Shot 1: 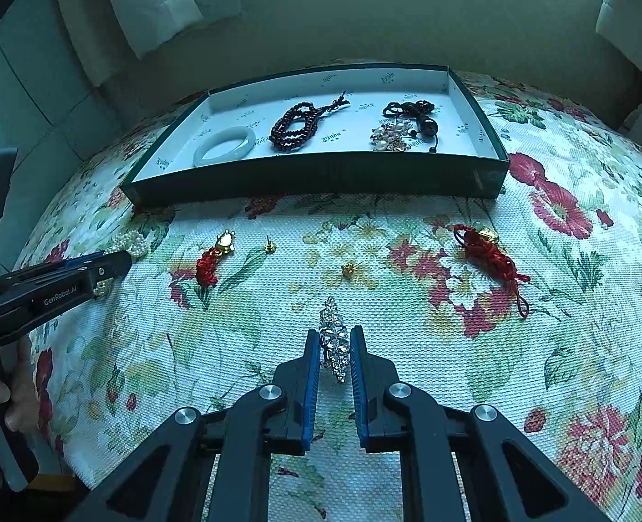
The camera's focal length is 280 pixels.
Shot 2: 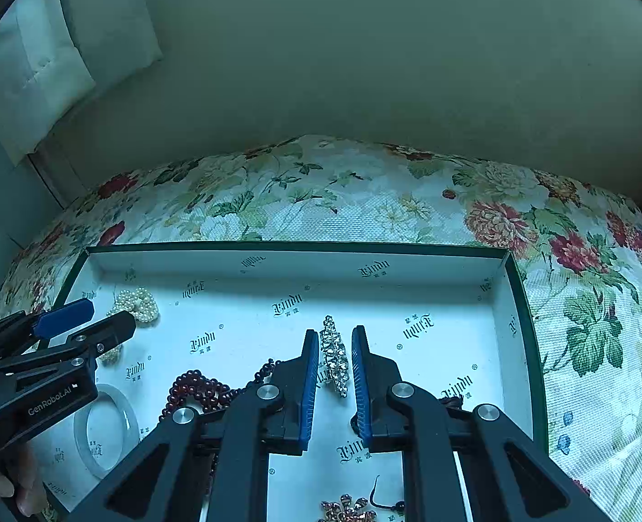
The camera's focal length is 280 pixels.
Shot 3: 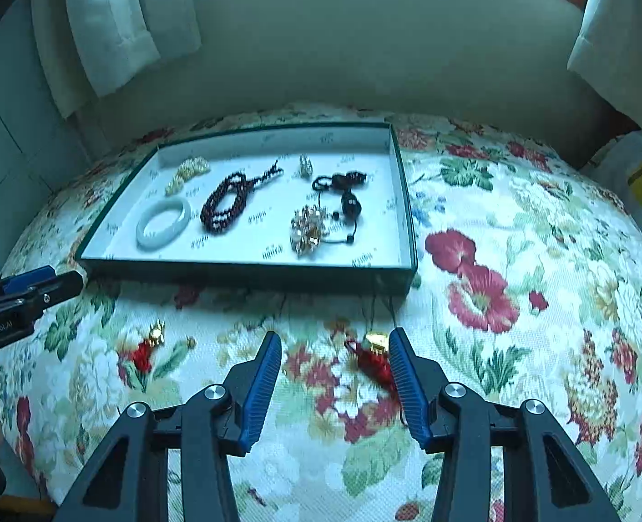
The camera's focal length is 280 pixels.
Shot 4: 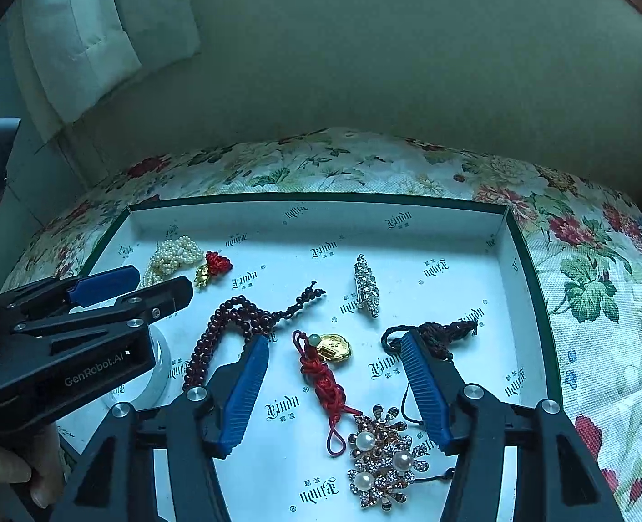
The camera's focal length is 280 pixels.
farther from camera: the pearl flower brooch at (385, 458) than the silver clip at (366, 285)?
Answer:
No
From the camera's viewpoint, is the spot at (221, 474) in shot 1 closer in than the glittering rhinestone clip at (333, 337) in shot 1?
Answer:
Yes
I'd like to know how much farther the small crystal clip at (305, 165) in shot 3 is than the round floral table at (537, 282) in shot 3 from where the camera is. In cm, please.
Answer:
10.3
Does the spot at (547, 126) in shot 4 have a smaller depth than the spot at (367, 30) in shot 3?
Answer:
Yes
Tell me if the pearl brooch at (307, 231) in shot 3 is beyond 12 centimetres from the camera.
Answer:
Yes
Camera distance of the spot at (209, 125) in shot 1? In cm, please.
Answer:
32.1
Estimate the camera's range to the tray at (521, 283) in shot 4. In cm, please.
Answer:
13.3
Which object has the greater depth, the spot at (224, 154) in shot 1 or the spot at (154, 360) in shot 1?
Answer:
spot at (224, 154) in shot 1
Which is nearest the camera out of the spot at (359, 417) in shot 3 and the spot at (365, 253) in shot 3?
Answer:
spot at (359, 417) in shot 3
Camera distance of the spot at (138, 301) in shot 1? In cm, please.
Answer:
17.5
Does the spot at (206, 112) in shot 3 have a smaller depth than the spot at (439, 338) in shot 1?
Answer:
No
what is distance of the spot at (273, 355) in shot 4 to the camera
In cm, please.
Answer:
15.1
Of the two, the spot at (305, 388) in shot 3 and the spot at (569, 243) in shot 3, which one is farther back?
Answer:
spot at (569, 243) in shot 3
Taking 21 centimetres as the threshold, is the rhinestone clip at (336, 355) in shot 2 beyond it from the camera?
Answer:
No
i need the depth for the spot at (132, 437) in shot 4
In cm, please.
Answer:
5.3
